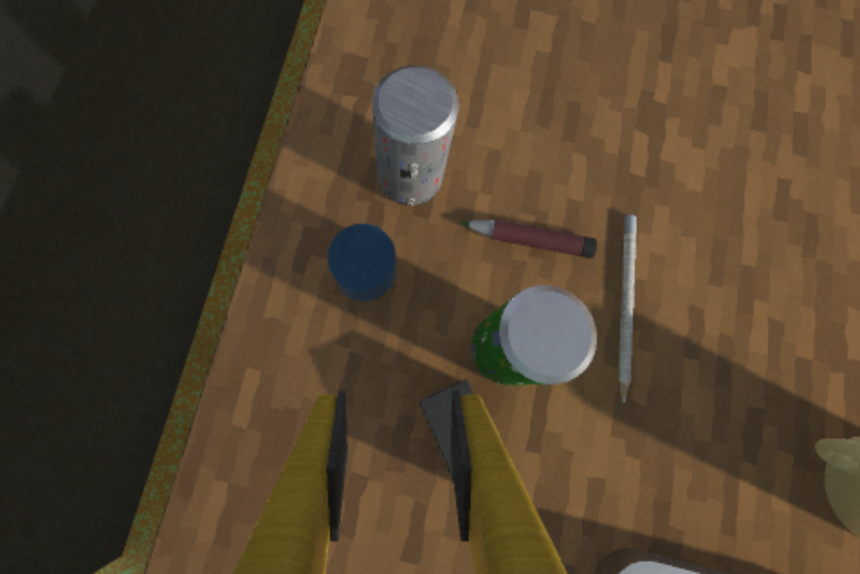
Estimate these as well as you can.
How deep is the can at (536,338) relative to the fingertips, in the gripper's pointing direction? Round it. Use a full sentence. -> The along-axis distance from the fingertips to the can at (536,338) works out to 7 inches.
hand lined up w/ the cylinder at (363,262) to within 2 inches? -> No
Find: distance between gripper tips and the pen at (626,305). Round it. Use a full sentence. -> The distance separating the pen at (626,305) from the fingertips is 14 inches.
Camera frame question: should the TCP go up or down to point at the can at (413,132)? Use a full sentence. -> In the camera picture, the vertical way to aim at the can at (413,132) is up.
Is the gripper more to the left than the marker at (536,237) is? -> Yes
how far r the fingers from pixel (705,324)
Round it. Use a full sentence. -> The gap from the gripper tips to pixel (705,324) is around 16 inches.
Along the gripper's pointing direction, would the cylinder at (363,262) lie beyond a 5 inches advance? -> Yes
